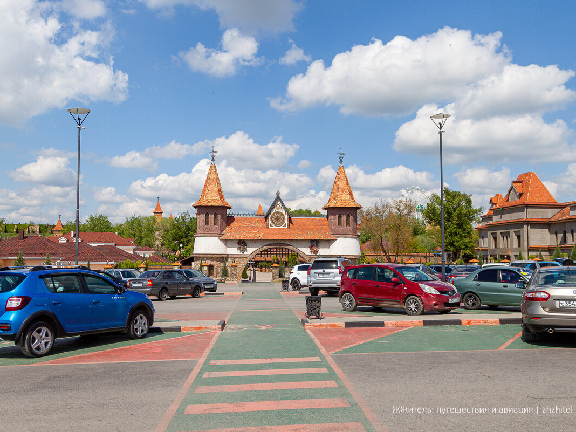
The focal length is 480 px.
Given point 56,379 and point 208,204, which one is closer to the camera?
point 56,379

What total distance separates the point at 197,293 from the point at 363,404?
22694 mm

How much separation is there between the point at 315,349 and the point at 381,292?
650 cm

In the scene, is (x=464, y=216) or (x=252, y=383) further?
(x=464, y=216)

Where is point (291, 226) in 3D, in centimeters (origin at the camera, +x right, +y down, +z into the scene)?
(40, 123, 5413)

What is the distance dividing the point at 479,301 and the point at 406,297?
153 inches

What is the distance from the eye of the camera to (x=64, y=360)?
8996mm

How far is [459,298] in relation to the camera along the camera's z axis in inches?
605

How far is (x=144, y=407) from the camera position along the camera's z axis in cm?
591

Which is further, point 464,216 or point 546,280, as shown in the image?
point 464,216

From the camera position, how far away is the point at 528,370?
7.73 m

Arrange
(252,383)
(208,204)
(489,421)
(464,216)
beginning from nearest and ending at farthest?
(489,421)
(252,383)
(208,204)
(464,216)

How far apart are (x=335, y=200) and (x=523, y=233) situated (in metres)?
22.9

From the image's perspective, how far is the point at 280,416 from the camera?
18.2ft

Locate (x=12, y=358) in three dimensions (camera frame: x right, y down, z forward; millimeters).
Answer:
(-5398, 2787, 9303)

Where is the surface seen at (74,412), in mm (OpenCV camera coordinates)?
(-2569, 2366, 5730)

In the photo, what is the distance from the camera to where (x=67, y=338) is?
473 inches

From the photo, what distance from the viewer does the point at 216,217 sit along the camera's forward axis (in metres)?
53.2

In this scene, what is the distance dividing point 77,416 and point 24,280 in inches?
181

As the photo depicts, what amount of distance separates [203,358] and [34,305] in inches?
134

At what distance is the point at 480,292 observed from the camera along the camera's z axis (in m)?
17.2

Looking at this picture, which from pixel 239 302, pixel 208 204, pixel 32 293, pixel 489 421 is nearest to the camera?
pixel 489 421

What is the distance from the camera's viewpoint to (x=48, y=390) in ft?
22.2
